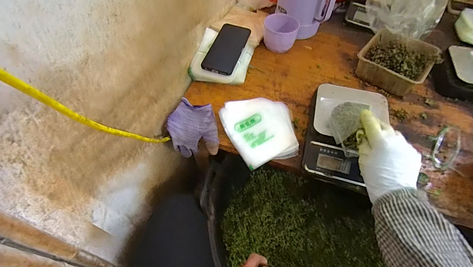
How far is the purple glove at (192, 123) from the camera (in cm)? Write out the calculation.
Edge pixels: (185, 98), (185, 157)
Real span across the line of sight ≈ 13.0 cm
Apparent span = 157 - 98 = 59 px
Focal length ≈ 250 px
Distance = focal length × real span / apparent span = 250 × 13.0 / 59 = 55.1 cm
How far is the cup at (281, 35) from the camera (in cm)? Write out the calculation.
Edge pixels: (280, 13), (280, 53)
Real span across the line of sight ≈ 11.3 cm
Apparent span = 53 - 13 = 40 px
Distance = focal length × real span / apparent span = 250 × 11.3 / 40 = 70.6 cm
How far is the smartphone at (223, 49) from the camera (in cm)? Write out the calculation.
Edge pixels: (237, 25), (214, 72)
Real span across the line of sight ≈ 12.8 cm
Apparent span = √((237 - 214)² + (72 - 25)²) = 52 px
Distance = focal length × real span / apparent span = 250 × 12.8 / 52 = 61.5 cm
